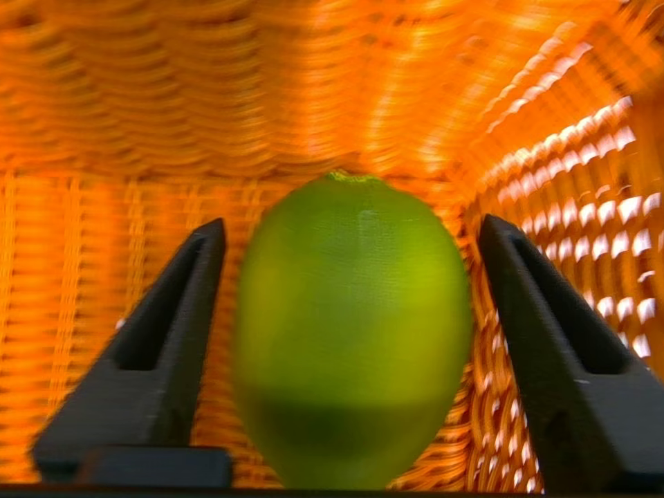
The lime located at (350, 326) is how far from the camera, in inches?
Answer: Somewhere near 4.1 inches.
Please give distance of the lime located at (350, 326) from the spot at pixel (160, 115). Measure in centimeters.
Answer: That's roughly 8.4 centimeters.
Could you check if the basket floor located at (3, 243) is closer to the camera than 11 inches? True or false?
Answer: True
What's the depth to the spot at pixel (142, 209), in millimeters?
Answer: Roughly 159 millimeters from the viewpoint.
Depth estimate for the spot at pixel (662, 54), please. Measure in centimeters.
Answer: Looks like 10.6 centimeters.
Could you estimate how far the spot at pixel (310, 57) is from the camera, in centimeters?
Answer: Estimated at 11.5 centimeters.
